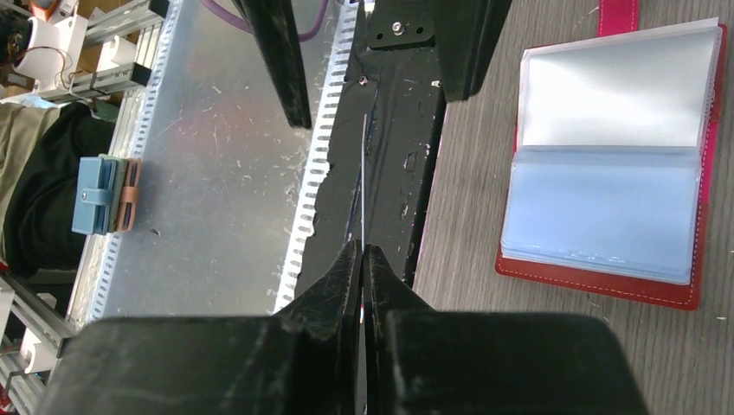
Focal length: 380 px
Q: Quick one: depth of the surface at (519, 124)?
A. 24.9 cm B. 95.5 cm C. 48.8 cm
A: A
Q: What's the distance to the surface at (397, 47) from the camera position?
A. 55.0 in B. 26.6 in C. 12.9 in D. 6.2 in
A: C
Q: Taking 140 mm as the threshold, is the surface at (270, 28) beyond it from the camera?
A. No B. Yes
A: A
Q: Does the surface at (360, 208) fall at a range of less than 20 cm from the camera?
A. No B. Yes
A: A
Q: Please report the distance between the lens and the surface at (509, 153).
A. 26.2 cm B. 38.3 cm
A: A
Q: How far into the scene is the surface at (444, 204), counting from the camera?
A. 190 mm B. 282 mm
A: B
